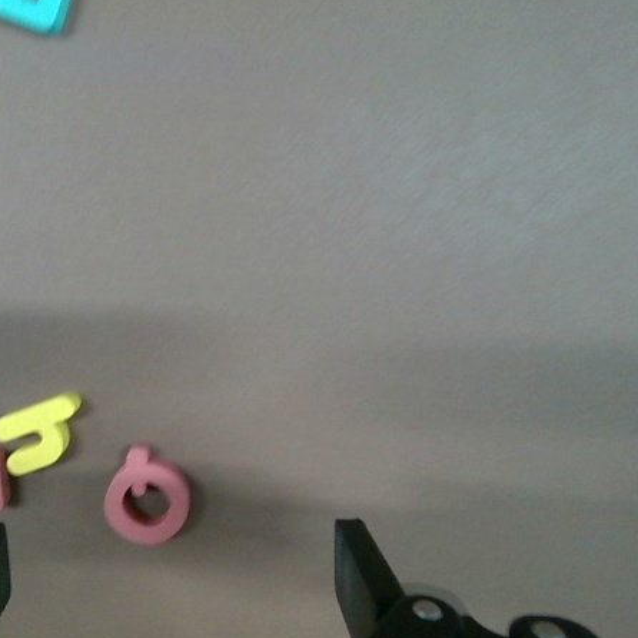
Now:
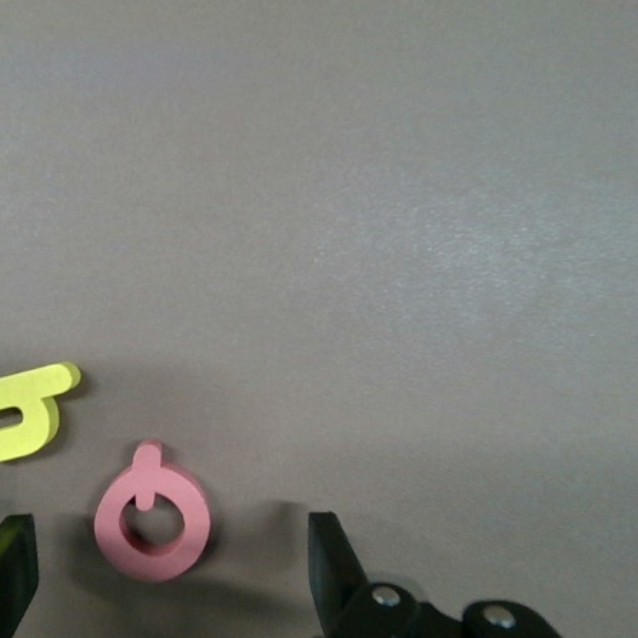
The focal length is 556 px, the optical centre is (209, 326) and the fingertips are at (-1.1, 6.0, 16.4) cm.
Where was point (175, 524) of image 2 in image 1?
[164, 502]
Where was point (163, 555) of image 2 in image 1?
[157, 525]
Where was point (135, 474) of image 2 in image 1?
[129, 470]
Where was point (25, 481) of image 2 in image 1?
[51, 480]
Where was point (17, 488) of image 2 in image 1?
[46, 486]
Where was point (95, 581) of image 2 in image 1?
[110, 545]
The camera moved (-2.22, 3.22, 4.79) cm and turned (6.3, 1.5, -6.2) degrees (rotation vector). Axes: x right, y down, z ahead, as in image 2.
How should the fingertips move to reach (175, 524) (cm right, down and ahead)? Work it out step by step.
Same point in image 1: (164, 502)
Lens distortion: small
Corrected for the turn = (164, 502) rotated by (-6.3, -1.5, 6.2) degrees = (124, 565)
Shift in x = 124 - 175 = -51 px
Pixels from centre = 124 - 209 = -85 px
Depth = (focal length · move right - pixels from centre · move ahead) / shift = (556 · (-2.22) - (-85) · 4.79) / (-51) = (-1234.32 - (-407.15)) / (-51) = -827.17 / (-51) = 16.2 cm
Right of the camera = (x - centre x) · depth / focal length = (175 - 209) · 16.2 / 556 = -1.0 cm
Down from the camera = (y - centre y) · depth / focal length = (524 - 326) · 16.2 / 556 = 5.8 cm
From the fingertips = (right, down, depth) - fingertips = (-1.0, 5.8, 16.2) - (-1.1, 6.0, 16.4) = (0.1, -0.2, -0.2) cm
Between the fingers? yes
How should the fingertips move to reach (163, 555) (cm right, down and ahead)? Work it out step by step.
Same point in image 1: (157, 525)
Lens distortion: small
Corrected for the turn = (157, 525) rotated by (-6.3, -1.5, 6.2) degrees = (114, 590)
Shift in x = 114 - 163 = -49 px
Pixels from centre = 114 - 209 = -95 px
Depth = (focal length · move right - pixels from centre · move ahead) / shift = (556 · (-2.22) - (-95) · 4.79) / (-49) = (-1234.32 - (-455.05)) / (-49) = -779.27 / (-49) = 15.9 cm
Right of the camera = (x - centre x) · depth / focal length = (163 - 209) · 15.9 / 556 = -1.3 cm
Down from the camera = (y - centre y) · depth / focal length = (555 - 326) · 15.9 / 556 = 6.5 cm
From the fingertips = (right, down, depth) - fingertips = (-1.3, 6.5, 15.9) - (-1.1, 6.0, 16.4) = (-0.2, 0.5, -0.5) cm
Between the fingers? yes
